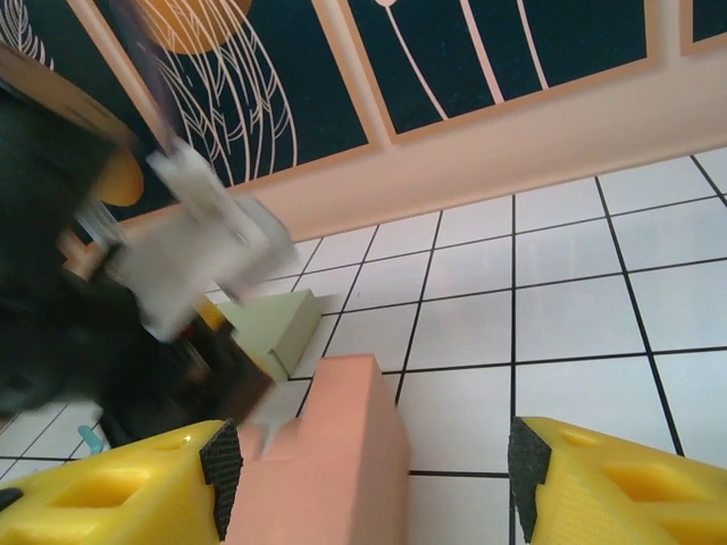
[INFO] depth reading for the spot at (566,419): 31.9 cm
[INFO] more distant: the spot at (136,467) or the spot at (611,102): the spot at (611,102)
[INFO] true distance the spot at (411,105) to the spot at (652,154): 30.8 cm
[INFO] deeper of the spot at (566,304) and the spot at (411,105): the spot at (411,105)
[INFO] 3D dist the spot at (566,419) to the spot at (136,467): 31.6 cm
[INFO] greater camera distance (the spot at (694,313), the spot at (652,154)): the spot at (652,154)
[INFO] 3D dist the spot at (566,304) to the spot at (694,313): 9.5 cm
